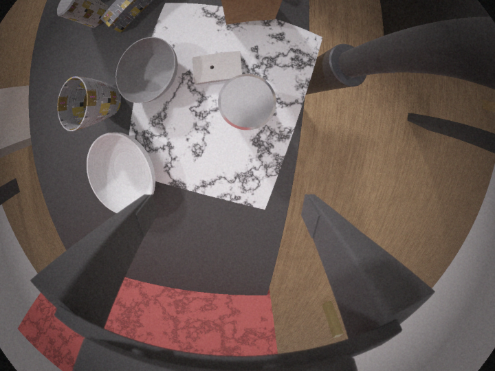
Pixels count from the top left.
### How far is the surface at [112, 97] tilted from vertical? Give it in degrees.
10 deg

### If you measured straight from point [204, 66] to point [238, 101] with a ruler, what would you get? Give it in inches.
5 in

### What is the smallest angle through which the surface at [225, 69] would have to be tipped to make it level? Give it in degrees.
0 deg

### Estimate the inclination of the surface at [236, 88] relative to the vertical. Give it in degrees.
90 deg

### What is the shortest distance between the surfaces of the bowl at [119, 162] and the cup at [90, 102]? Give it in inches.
1 in

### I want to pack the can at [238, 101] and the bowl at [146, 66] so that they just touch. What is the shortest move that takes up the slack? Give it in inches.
4 in

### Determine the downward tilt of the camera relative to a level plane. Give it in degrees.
67 deg

